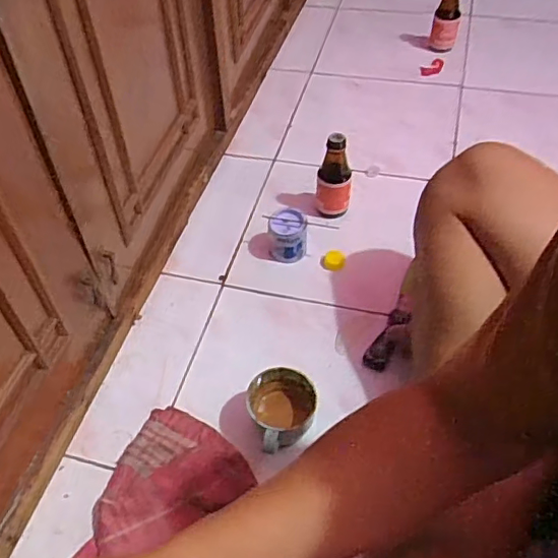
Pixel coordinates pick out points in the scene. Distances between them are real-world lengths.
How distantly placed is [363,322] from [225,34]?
55.4 centimetres

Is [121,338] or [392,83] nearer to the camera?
[121,338]

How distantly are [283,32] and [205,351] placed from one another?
92.0 cm

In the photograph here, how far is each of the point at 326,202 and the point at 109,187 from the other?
0.35 m

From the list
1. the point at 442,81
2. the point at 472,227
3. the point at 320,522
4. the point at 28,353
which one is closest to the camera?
the point at 320,522

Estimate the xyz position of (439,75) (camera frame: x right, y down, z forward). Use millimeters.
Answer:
(330, -419, 1223)

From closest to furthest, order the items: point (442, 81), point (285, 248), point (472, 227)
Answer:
1. point (472, 227)
2. point (285, 248)
3. point (442, 81)

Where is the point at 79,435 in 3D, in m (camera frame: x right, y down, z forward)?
(-0.247, 0.194, 0.697)

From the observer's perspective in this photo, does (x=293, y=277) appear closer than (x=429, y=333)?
No

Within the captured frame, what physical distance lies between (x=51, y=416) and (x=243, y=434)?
227 millimetres

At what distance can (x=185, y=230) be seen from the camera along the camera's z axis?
91.7 cm

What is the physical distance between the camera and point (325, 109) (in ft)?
3.77

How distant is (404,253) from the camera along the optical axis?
906mm

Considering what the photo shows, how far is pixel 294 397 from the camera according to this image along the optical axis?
0.68 meters

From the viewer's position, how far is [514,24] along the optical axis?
1414mm

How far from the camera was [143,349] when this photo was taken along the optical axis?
0.78m

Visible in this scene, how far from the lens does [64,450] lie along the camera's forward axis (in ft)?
2.19

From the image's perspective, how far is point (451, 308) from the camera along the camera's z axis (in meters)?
0.68

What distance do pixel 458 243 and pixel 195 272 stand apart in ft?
1.27

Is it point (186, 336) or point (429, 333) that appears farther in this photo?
point (186, 336)

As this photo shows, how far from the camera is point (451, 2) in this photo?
122.9 centimetres

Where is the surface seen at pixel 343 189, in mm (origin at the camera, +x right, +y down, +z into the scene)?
(98, -138, 901)

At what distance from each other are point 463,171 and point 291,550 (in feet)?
1.52
